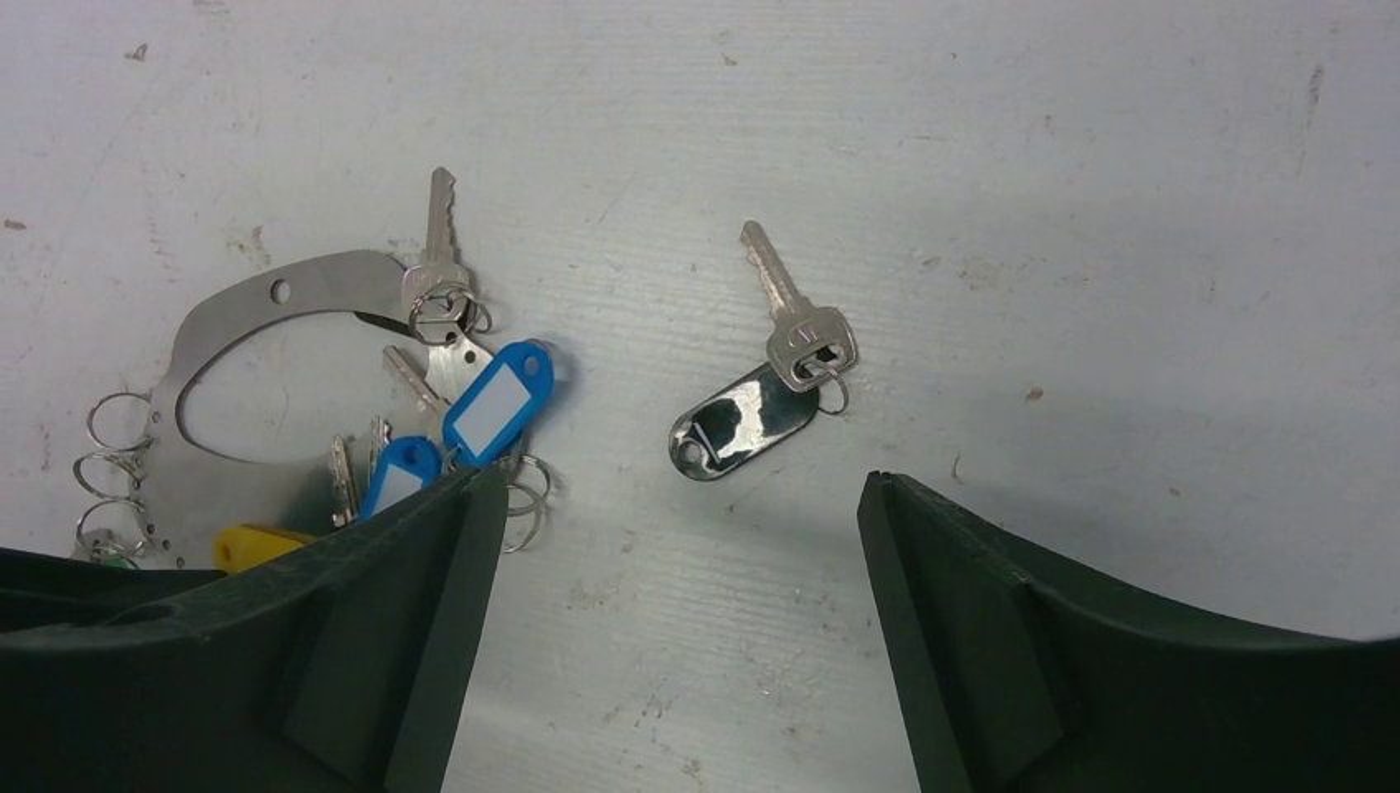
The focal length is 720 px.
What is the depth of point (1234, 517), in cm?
18.4
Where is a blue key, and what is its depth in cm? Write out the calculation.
Position in the image: (502, 400)
Opposite edges: (457, 453), (545, 350)
Apparent size = sqrt((545 - 457)**2 + (453 - 350)**2) = 135 px
True size ~ 4.5 cm
Depth = focal length * true size / apparent size = 720 * 4.5 / 135 = 24.0 cm
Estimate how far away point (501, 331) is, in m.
0.24
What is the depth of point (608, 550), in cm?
22.8
